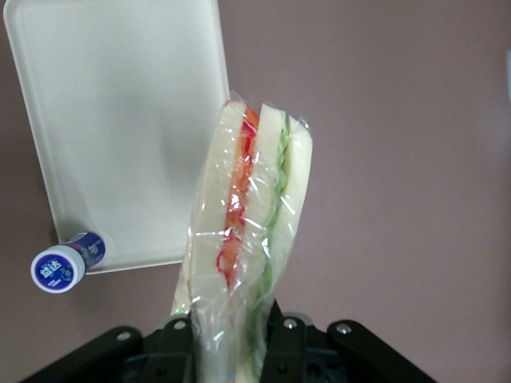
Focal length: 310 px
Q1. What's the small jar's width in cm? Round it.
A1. About 5 centimetres

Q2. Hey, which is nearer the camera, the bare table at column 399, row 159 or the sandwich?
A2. The sandwich

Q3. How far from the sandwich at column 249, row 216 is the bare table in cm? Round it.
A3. About 39 centimetres

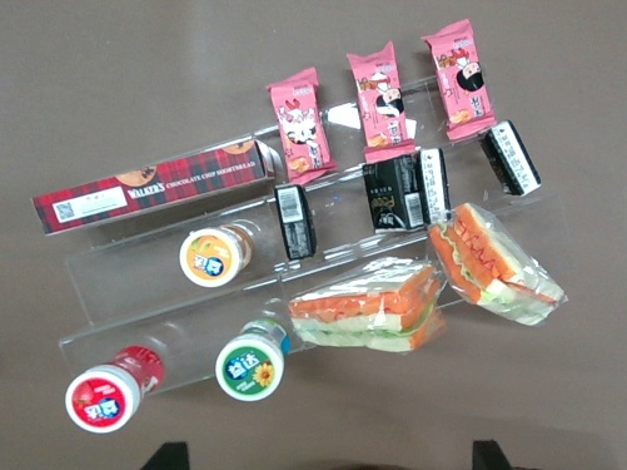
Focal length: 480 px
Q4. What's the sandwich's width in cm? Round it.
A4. About 7 centimetres

